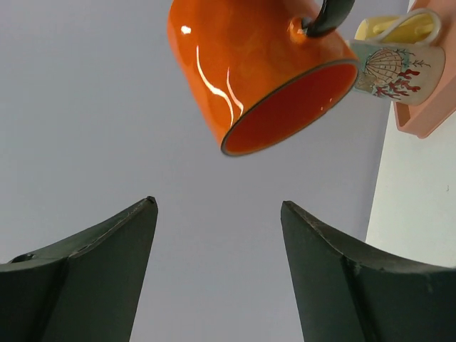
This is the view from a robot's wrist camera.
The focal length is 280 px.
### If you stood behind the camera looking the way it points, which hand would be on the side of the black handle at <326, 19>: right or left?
right

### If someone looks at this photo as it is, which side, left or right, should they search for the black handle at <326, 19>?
right

